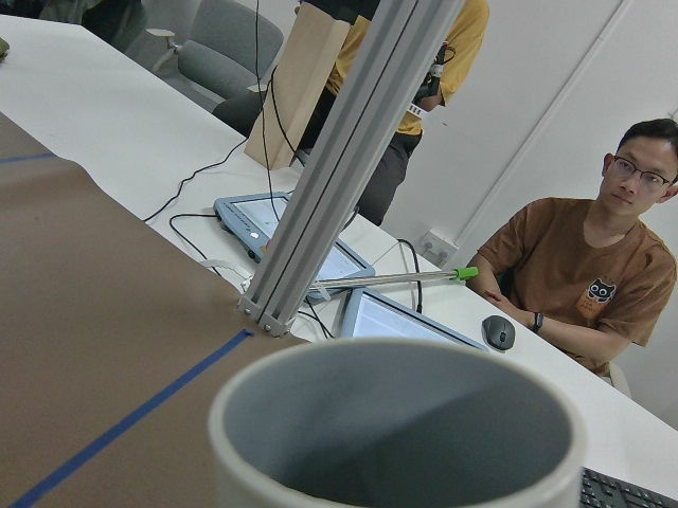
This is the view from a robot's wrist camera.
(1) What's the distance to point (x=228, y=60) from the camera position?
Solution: 2.43 m
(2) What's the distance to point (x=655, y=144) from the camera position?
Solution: 1.25 m
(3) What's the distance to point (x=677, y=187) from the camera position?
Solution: 1.29 m
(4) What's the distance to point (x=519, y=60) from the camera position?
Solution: 2.13 m
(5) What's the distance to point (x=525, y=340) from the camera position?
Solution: 1.15 m
